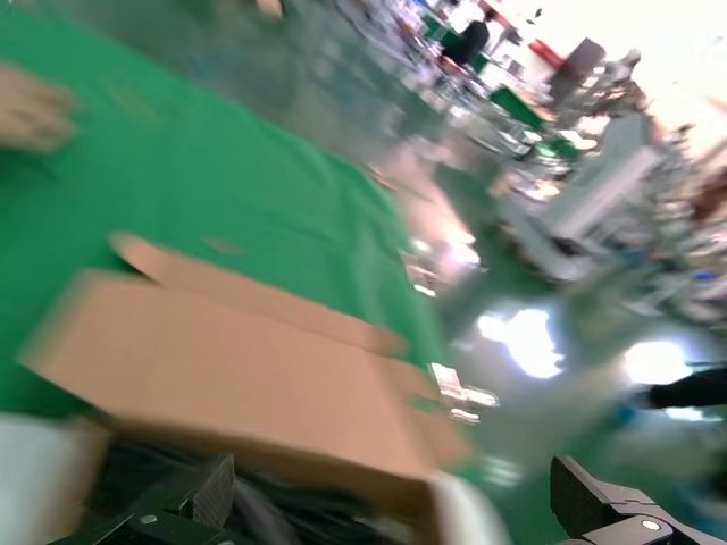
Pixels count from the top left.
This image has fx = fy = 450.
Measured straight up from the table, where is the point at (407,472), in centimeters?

6.7cm

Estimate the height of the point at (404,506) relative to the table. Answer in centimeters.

3.9cm

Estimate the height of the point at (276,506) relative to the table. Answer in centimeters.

4.0cm

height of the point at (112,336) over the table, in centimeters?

3.9cm

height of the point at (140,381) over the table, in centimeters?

5.1cm

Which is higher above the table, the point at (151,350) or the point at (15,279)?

the point at (151,350)

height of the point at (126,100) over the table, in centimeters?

0.0cm

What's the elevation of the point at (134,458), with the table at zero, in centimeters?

4.4cm

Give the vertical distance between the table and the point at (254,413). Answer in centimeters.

5.4cm

